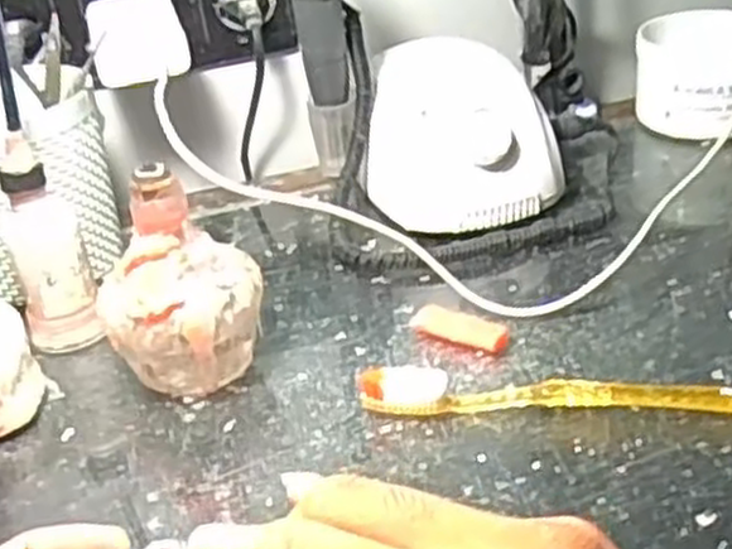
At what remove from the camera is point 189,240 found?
1.478 ft

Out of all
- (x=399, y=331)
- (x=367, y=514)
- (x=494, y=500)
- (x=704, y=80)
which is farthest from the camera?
(x=704, y=80)

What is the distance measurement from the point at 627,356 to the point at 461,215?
141mm

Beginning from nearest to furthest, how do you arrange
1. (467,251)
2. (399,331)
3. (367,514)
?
(367,514) → (399,331) → (467,251)

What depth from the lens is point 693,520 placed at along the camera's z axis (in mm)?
372

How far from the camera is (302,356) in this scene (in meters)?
0.487

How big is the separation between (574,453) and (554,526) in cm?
21.8

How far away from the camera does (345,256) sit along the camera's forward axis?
0.558 m

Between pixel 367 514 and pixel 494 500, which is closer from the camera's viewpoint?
pixel 367 514

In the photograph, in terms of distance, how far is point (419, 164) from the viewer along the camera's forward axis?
1.867ft

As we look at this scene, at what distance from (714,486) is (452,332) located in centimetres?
14.6

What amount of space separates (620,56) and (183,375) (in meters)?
0.434

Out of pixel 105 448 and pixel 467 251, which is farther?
pixel 467 251

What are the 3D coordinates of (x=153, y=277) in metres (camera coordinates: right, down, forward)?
(-0.093, 0.001, 0.432)

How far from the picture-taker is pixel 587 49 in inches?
28.56

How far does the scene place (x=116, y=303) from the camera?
0.441 meters

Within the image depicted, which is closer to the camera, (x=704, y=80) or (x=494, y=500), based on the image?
(x=494, y=500)

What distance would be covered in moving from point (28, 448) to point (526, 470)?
0.223m

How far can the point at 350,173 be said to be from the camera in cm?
60.0

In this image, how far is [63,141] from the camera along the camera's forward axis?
1.649 ft

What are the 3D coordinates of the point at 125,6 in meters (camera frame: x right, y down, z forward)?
(-0.143, -0.159, 0.588)

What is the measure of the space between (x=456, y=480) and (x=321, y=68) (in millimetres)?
273

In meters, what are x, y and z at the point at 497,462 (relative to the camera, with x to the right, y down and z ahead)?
(0.055, 0.078, 0.411)
